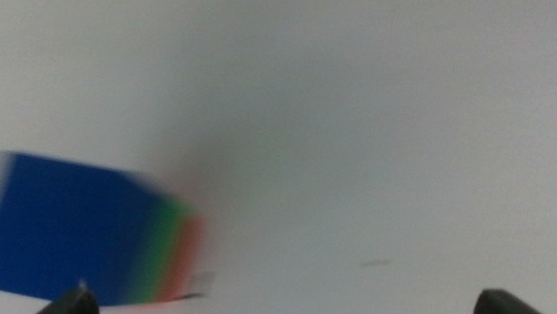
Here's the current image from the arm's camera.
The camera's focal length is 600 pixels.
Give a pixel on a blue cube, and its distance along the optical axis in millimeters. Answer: <64, 226>, 232 millimetres
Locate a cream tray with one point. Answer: No cream tray in view, so I can't say.
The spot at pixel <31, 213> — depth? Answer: Approximately 233 millimetres
